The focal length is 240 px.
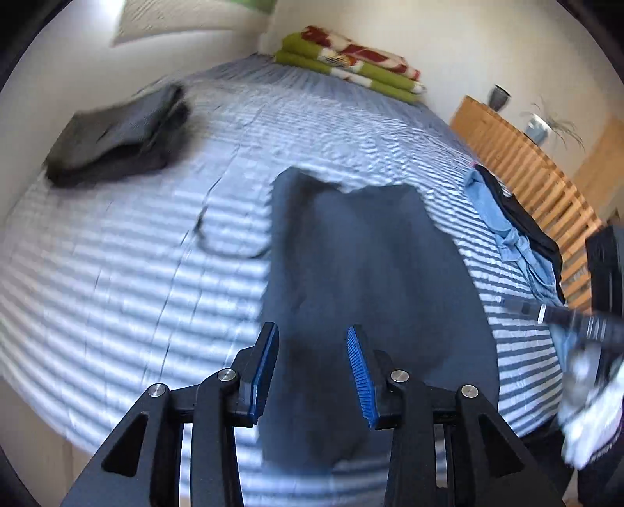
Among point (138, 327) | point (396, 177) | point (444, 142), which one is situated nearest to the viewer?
point (138, 327)

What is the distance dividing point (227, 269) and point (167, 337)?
84mm

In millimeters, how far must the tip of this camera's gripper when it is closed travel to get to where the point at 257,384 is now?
64

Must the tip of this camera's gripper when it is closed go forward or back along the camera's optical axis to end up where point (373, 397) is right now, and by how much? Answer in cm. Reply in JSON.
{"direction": "back", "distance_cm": 6.5}

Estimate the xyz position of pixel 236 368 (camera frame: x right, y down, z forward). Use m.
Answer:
(-0.027, 0.037, 0.076)

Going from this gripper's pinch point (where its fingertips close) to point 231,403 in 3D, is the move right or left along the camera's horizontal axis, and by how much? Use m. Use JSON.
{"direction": "left", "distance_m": 0.025}

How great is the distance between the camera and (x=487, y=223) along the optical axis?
42.0 centimetres

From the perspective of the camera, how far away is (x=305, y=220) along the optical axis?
0.225 metres

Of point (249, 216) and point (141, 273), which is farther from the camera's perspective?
point (249, 216)

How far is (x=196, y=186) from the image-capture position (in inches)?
10.55

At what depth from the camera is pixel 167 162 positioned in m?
0.280

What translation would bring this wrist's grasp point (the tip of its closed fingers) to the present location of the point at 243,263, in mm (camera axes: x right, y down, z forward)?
(-65, -36, 92)

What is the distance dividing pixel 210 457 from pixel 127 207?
0.296 m

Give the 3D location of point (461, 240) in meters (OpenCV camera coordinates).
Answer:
(0.255, -0.041, 0.353)

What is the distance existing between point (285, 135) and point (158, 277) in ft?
1.146

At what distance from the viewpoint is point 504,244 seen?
1.254 ft

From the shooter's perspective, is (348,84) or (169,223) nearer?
(169,223)

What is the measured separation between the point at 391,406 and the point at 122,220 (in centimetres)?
30.2

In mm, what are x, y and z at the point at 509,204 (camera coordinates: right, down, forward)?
(493, -149, 434)

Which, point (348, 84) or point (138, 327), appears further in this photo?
point (348, 84)

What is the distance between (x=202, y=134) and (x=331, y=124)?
296mm

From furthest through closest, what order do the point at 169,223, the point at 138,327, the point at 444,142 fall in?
the point at 444,142, the point at 169,223, the point at 138,327

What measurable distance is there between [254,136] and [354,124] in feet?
0.942

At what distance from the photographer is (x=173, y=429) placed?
0.052m

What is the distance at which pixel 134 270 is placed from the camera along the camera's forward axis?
0.598 ft

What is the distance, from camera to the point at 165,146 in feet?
0.804

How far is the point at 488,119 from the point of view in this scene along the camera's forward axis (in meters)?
0.847
